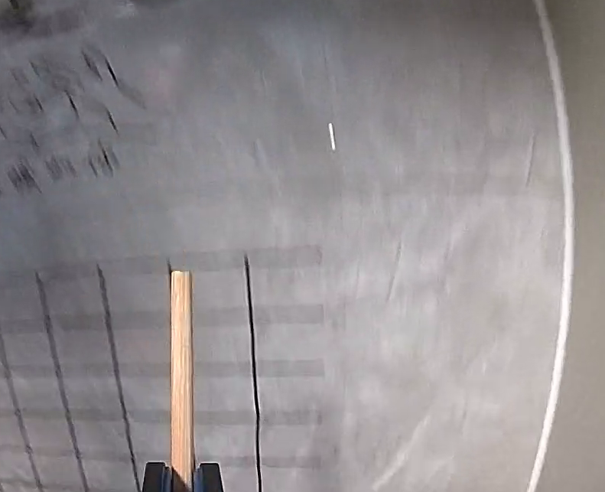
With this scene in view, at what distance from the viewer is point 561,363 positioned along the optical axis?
0.820 ft

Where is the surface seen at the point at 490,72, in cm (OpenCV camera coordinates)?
(10.6, -9.8, 23.3)

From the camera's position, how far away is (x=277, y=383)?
0.836 feet

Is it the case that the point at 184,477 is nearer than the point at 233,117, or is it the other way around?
the point at 184,477

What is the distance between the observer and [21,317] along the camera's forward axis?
9.79 inches

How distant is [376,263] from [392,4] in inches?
5.55

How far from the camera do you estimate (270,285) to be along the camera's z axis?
0.247 meters

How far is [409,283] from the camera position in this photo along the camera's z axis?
24.7 cm

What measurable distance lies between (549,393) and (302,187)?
192mm

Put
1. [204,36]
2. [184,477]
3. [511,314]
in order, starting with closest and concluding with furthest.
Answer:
1. [184,477]
2. [204,36]
3. [511,314]

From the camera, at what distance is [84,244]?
244 mm

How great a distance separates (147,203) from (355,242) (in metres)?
0.110

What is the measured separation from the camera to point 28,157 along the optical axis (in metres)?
0.236

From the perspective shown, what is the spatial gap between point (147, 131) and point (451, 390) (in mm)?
220

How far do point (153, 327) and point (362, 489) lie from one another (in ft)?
0.533

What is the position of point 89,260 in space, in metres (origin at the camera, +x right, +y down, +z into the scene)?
(-0.118, 0.005, 0.244)

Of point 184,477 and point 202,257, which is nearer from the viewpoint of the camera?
point 184,477

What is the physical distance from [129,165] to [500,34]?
21.9 cm

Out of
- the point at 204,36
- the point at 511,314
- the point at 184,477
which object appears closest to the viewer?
the point at 184,477

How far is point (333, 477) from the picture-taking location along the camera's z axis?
0.263 m

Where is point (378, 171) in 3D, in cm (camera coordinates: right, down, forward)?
(4.0, -3.9, 24.0)

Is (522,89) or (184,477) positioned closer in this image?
(184,477)

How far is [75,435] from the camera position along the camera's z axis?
0.852 ft
